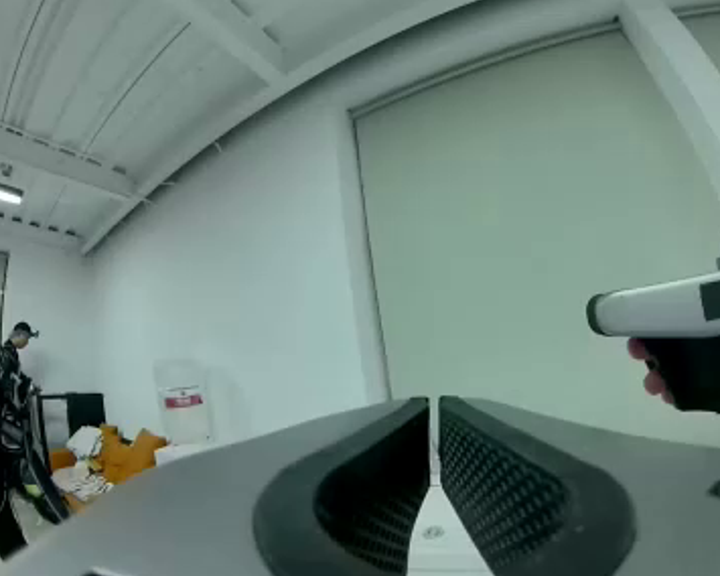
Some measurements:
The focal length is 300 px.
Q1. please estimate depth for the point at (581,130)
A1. Depth: 1026 mm.

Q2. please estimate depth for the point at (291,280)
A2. Depth: 1574 mm.

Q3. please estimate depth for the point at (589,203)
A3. Depth: 1006 mm.

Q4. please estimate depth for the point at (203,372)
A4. Depth: 1832 mm.

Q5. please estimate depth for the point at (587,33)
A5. Depth: 977 mm.

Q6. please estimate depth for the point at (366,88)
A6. Depth: 1506 mm.

